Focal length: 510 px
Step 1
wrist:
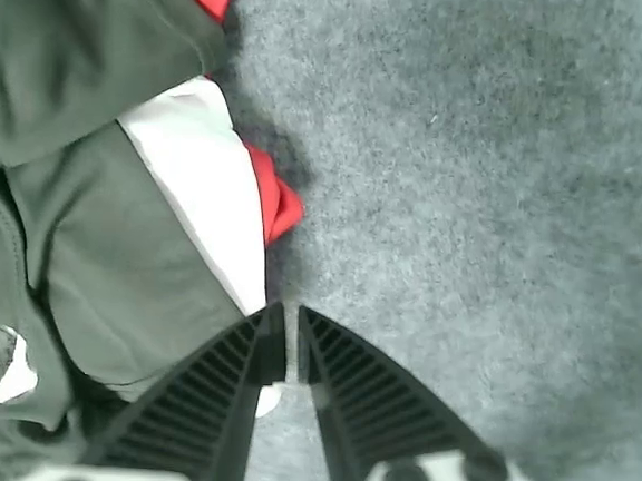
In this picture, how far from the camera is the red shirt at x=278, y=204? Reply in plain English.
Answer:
Close to 18.2 centimeters.
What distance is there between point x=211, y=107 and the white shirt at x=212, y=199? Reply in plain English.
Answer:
About 3.4 centimeters apart.
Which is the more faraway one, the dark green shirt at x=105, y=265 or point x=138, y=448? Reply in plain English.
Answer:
Probably the dark green shirt at x=105, y=265.
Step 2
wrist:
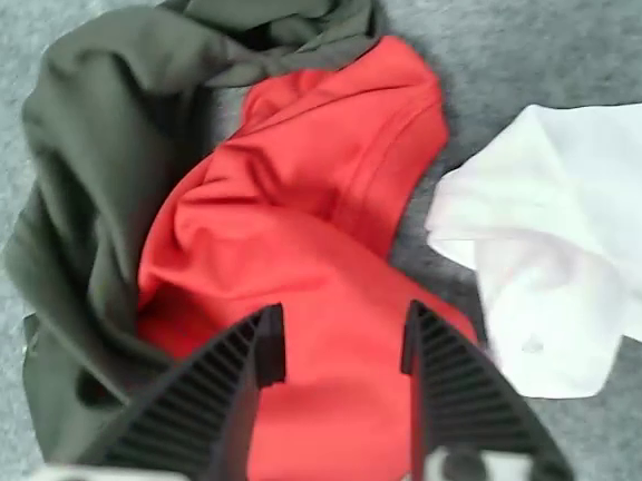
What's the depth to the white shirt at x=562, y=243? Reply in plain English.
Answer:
The camera is 19.8 centimeters from the white shirt at x=562, y=243.
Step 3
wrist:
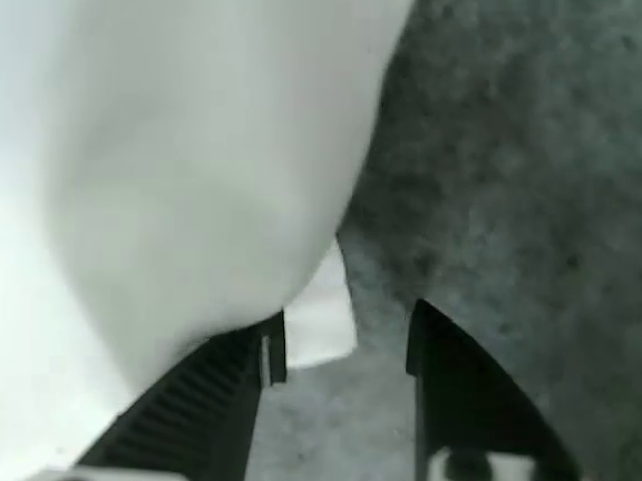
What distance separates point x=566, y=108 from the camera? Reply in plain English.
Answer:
Looks like 10.4 centimeters.
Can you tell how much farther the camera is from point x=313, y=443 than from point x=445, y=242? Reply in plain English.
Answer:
That's about 3.5 centimeters.
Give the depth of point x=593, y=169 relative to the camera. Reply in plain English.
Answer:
Depth: 11.2 centimeters.
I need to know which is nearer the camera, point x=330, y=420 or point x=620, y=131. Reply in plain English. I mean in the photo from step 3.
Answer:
Point x=620, y=131.
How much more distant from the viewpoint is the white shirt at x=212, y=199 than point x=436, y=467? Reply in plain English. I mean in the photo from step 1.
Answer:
About 9.3 centimeters.
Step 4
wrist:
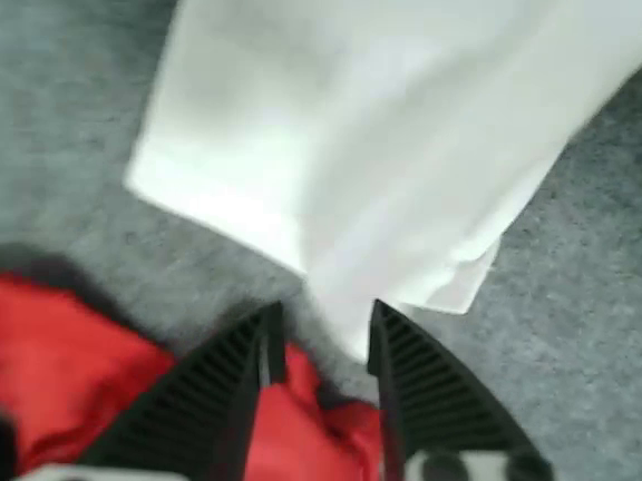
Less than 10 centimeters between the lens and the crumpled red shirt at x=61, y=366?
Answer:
no
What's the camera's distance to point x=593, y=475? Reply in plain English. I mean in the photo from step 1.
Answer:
Approximately 23.5 centimeters.
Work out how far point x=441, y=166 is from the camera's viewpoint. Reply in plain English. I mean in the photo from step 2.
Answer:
The camera is 21.1 centimeters from point x=441, y=166.
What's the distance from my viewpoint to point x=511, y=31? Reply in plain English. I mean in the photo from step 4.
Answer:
That's 15.0 centimeters.
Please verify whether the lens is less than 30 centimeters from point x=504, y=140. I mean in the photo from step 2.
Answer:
yes
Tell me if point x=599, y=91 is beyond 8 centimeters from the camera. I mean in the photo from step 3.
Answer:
yes
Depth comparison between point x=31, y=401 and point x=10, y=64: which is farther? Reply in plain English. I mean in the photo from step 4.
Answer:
The more distant is point x=31, y=401.
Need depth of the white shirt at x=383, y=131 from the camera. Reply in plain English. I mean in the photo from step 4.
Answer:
Roughly 16.5 centimeters from the viewpoint.
